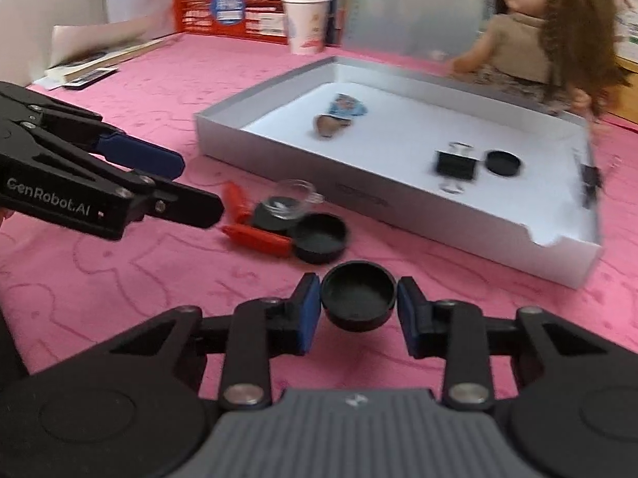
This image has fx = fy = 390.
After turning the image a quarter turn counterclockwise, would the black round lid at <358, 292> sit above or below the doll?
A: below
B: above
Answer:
A
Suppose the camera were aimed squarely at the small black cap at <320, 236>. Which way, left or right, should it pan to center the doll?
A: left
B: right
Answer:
B
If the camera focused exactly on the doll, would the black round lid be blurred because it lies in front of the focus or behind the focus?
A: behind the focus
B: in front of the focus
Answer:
B
